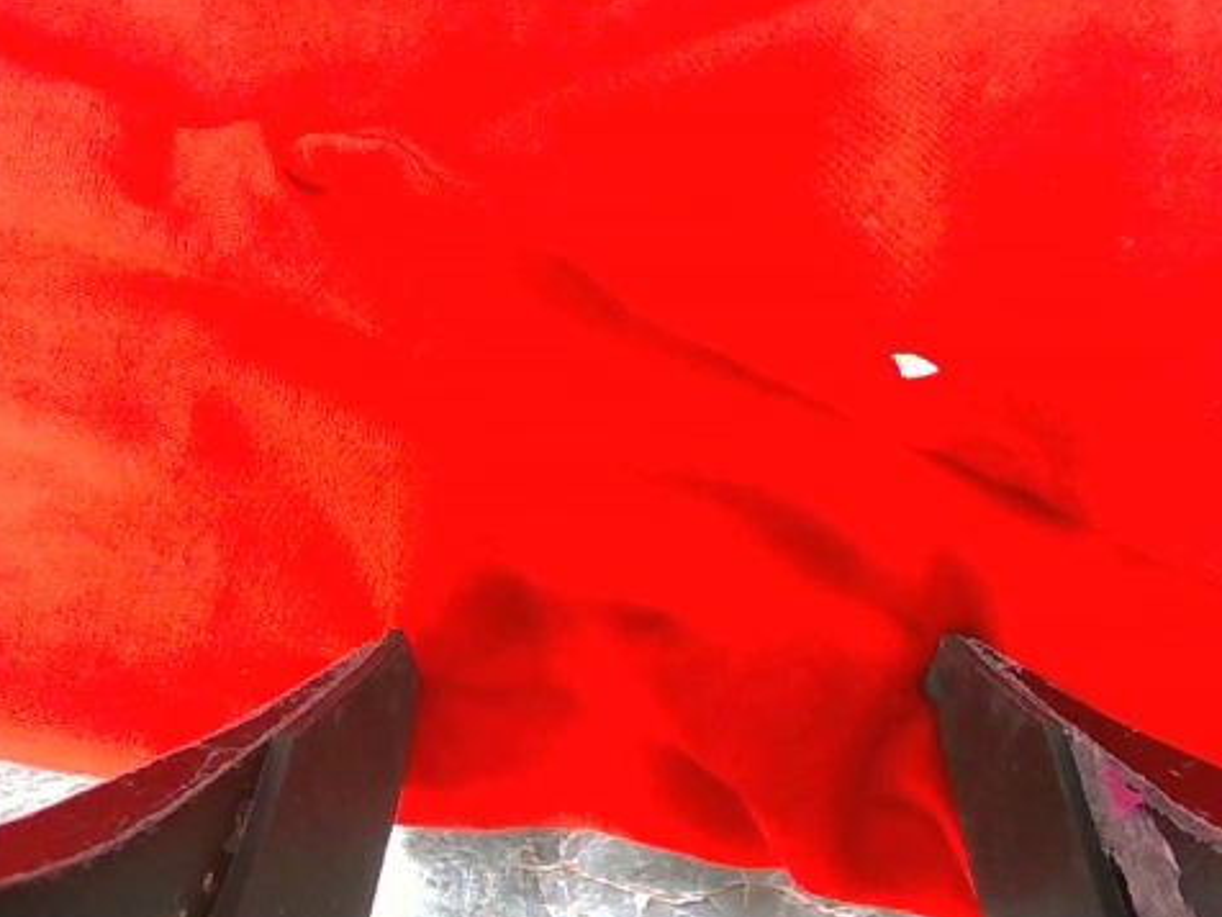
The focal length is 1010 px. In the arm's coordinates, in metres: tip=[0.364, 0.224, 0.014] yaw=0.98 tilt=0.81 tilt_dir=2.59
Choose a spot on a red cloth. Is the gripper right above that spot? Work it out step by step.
Red cloth: at (447, 273)
Going straight down, the gripper lands at: (672, 666)
Error right in the image: about -0.031 m
Error up in the image: about 0.057 m
Image right, in the arm's axes = (cos(yaw), sin(yaw)) = (cos(0.98), sin(0.98)) = (0.557, 0.830)
Image up, in the arm's axes = (-sin(yaw), cos(yaw)) = (-0.830, 0.557)
Move = error right * image right + error up * image up = -0.031 * (0.557, 0.830) + 0.057 * (-0.830, 0.557) = (-0.065, 0.006) m
Target = tip + move = (0.364, 0.224) + (-0.065, 0.006) = (0.299, 0.230) m
Distance to move = sqrt((-0.065)^2 + 0.006^2) = 0.065 m
Lined up (within 0.02 m)? 0.065 >= 0.02, so no
